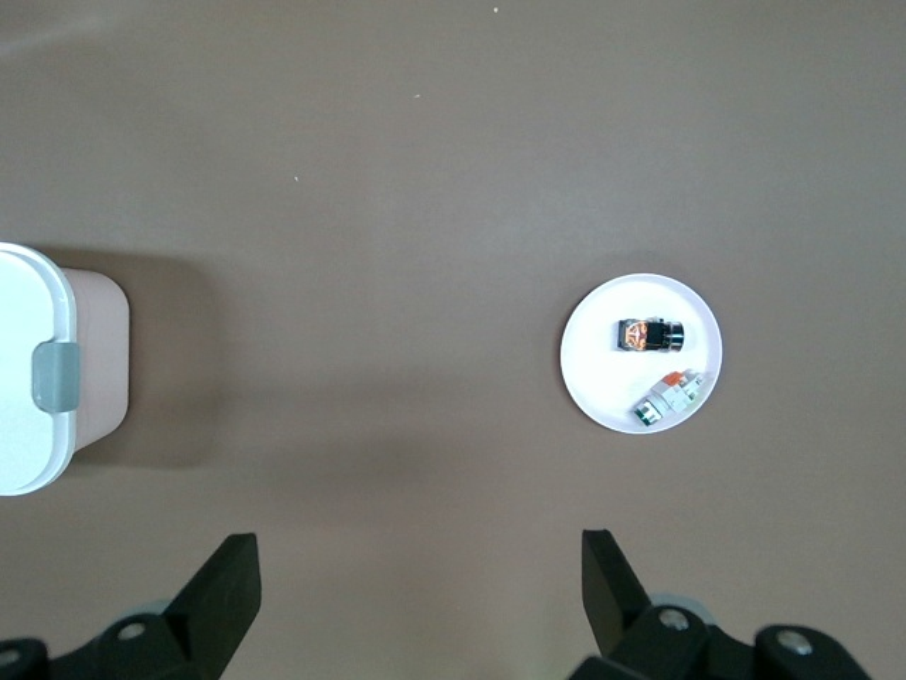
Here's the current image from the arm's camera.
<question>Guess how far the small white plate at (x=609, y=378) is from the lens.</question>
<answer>643 mm</answer>
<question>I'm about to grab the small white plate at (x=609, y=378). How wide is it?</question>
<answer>186 mm</answer>
